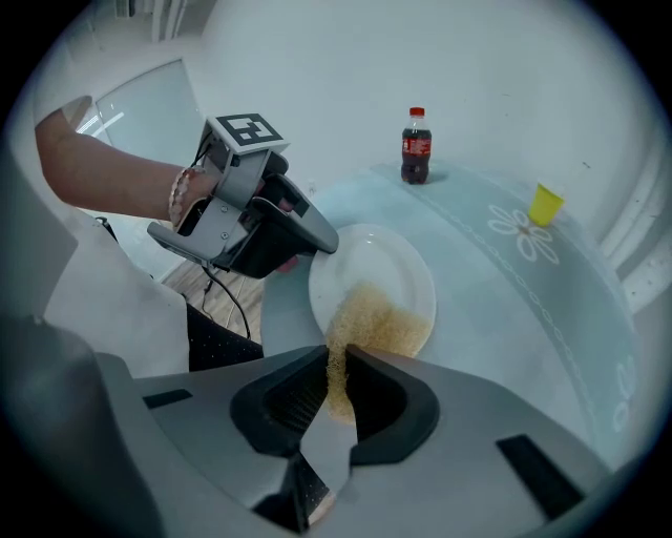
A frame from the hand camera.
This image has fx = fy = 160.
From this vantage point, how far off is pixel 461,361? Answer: Pixel 461,361 sits about 10.6 cm away.
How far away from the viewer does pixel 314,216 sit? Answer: 16.4 cm from the camera.
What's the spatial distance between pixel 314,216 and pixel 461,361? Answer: Looks like 19.9 cm.
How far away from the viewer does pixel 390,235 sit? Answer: 19.8 cm from the camera.
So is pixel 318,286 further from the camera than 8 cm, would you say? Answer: Yes
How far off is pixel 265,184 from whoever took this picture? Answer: 13.8 cm from the camera.
